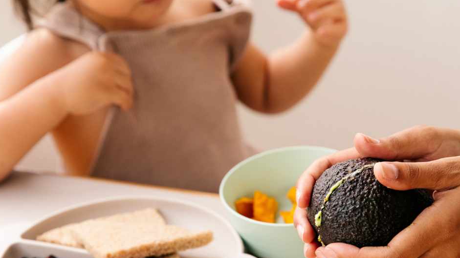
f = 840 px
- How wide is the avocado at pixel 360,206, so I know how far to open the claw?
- 7.6 cm
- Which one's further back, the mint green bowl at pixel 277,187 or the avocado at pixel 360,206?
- The mint green bowl
